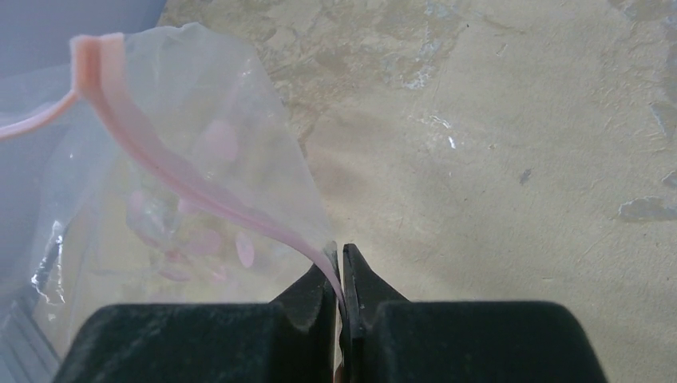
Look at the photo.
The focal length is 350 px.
1. Before grasping the bag near (182, 211), does the gripper need to go left?
Yes.
2. The bag near (182, 211) — depth?
About 34.6 cm from the camera.
